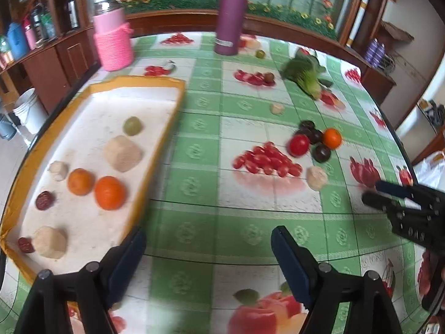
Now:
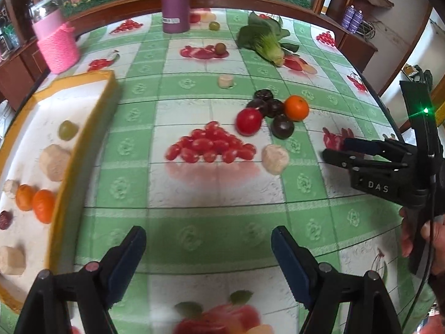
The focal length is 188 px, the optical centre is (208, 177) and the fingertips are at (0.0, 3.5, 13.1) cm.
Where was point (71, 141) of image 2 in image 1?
[135, 137]
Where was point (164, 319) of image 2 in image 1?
[224, 305]
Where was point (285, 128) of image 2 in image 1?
[325, 154]
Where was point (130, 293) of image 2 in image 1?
[193, 282]
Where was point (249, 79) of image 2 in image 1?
[293, 109]
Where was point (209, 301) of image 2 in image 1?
[264, 289]
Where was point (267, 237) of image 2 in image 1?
[309, 240]
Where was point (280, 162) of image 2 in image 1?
[321, 181]
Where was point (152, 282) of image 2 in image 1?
[216, 271]
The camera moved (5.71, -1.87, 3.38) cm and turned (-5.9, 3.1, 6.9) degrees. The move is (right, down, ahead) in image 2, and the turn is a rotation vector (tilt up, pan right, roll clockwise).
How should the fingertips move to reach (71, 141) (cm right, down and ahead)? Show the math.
Same point in image 1: (135, 137)
Lens distortion: too large to triangulate
Estimated depth ≈ 19.0 cm
Right of the camera ≈ -17.4 cm
Down from the camera ≈ -4.5 cm
Offset = (right, down, depth) - fingertips = (-17.4, -4.5, 19.0) - (0.0, 3.5, 13.1) = (-17.4, -8.0, 5.9) cm
Would the fingertips close on that exact spot? no
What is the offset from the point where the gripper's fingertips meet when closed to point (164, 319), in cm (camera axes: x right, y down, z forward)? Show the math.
Same point in image 1: (224, 305)
Lens distortion: too large to triangulate
Estimated depth ≈ 12.4 cm
Right of the camera ≈ -3.7 cm
Down from the camera ≈ 12.1 cm
Offset = (right, down, depth) - fingertips = (-3.7, 12.1, 12.4) - (0.0, 3.5, 13.1) = (-3.7, 8.6, -0.7) cm
Would the fingertips close on that exact spot? no
